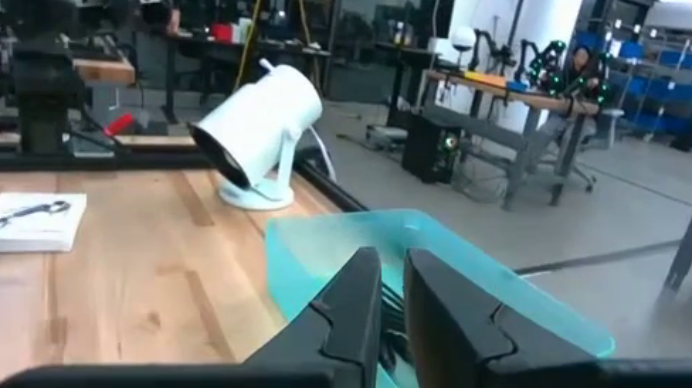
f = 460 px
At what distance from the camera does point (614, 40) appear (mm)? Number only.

4885

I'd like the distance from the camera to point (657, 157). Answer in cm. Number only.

511.2

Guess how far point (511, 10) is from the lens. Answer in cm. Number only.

442.2

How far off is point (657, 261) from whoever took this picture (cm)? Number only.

291.2

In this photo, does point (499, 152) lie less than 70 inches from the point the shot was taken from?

No.

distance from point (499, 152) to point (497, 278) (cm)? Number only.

359.1

